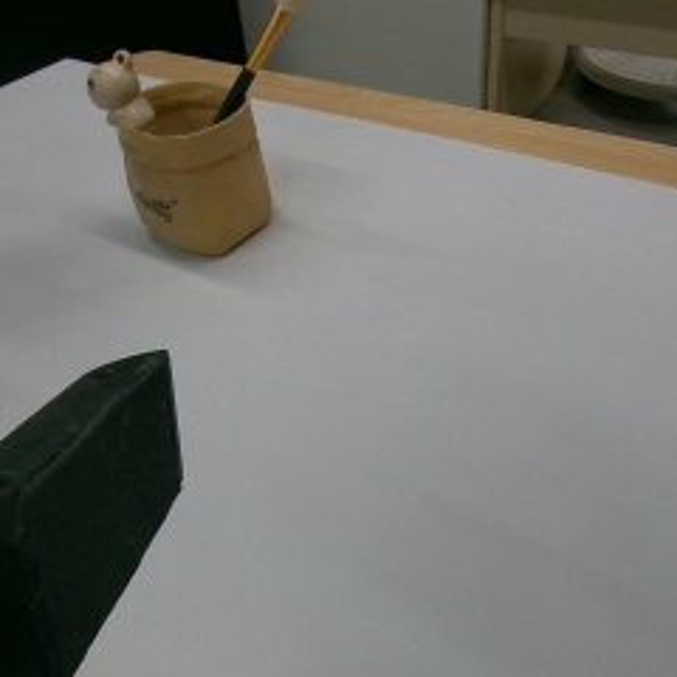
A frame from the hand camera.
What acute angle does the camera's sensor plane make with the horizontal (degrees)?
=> 46 deg
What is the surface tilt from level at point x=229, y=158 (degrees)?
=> 86 deg
